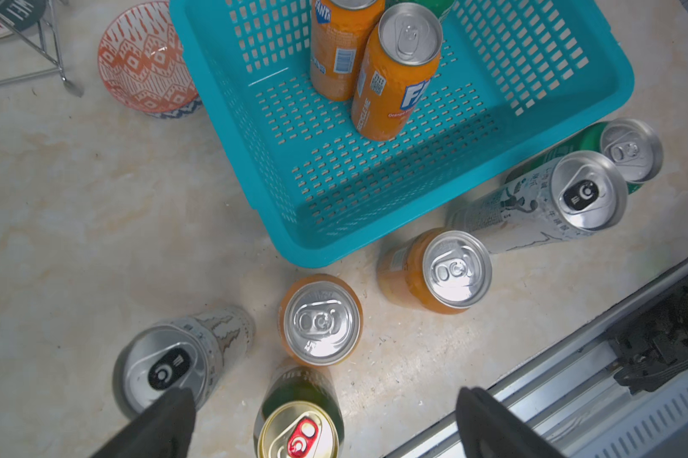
(1) If a person nudged the turquoise basket at [533, 74] into line with the gripper, toward which side of the image would they nudge it?
Solution: left
(2) In the photo, does the turquoise basket at [533, 74] lie right or left of the orange Fanta can at [401, 56]?
Solution: right
(3) Suppose the gold-top can at [300, 424] doesn't move. Would the turquoise basket at [533, 74] have to travel farther from the camera or closer to the camera to reach it?
Solution: closer
(4) The turquoise basket at [533, 74] stays put; if you carried the gold-top can at [300, 424] there, would you move it right or left across the image?
Solution: right
(5) To get to the orange Fanta can at [401, 56], does the gold-top can at [300, 424] need to travel up or down in the frame?
Solution: up
